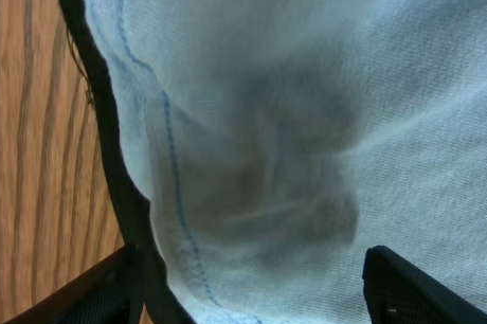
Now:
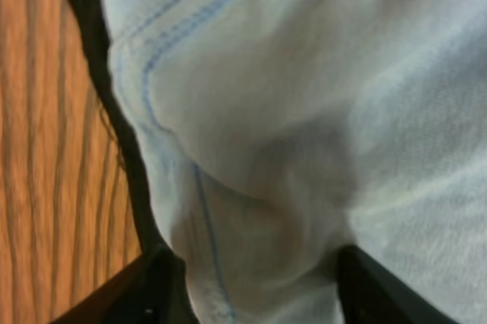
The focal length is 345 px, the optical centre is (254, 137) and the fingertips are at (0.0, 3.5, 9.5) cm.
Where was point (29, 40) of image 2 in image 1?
out of view
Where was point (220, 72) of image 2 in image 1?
[196, 5]
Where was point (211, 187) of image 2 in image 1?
[180, 126]
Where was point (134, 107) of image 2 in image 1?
[107, 36]
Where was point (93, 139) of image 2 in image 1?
[62, 75]
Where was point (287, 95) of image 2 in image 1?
[260, 33]
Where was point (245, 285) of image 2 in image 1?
[207, 220]
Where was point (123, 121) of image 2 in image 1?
[94, 52]
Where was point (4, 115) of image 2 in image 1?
out of view
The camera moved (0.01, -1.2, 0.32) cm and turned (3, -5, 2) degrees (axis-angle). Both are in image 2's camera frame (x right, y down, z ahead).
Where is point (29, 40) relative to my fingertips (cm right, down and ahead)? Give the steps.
Same point in image 1: out of view, so can't triangulate
Depth ≈ 9.8 cm
Right of the camera = (x − centre x) × depth / focal length = (29 − 254) × 9.8 / 345 = -6.4 cm
Down from the camera = (y − centre y) × depth / focal length = (40 − 137) × 9.8 / 345 = -2.8 cm
Offset = (right, down, depth) − fingertips = (-6.4, -2.8, 9.8) − (0.0, 3.5, 9.5) = (-6.4, -6.3, 0.3) cm
Would the fingertips close on that exact spot? no
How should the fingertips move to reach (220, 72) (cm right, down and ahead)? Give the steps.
Same point in image 1: (196, 5)
Lens distortion: small
Corrected for the turn = (196, 5) rotated by (-3, 5, -2) degrees = (223, 28)
Disparity in y = 28 − 72 = -44 px
Pixels from centre = 28 − 137 = -109 px
Depth = (focal length × move down − pixels from centre × move ahead) / disparity = (345 × (-1.2) − (-109) × 0.32) / (-44) = (-414 − (-34.88)) / (-44) = -379.12 / (-44) = 8.6 cm
Right of the camera = (x − centre x) × depth / focal length = (220 − 254) × 8.6 / 345 = -0.8 cm
Down from the camera = (y − centre y) × depth / focal length = (72 − 137) × 8.6 / 345 = -1.6 cm
Offset = (right, down, depth) − fingertips = (-0.8, -1.6, 8.6) − (0.0, 3.5, 9.5) = (-0.8, -5.1, -0.9) cm
Would the fingertips close on that exact spot? no
